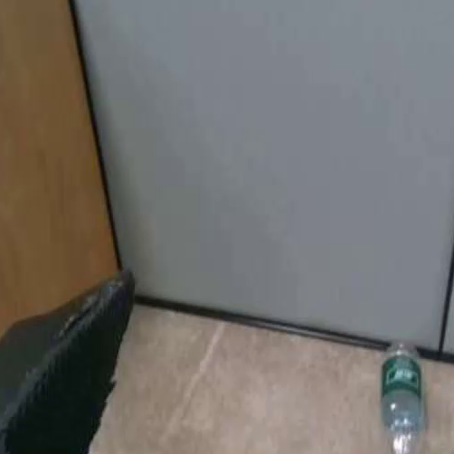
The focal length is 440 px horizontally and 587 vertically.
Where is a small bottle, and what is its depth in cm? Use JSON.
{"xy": [402, 407], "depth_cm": 56.1}
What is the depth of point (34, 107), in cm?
56.9
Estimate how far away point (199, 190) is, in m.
0.69
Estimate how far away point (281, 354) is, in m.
0.71
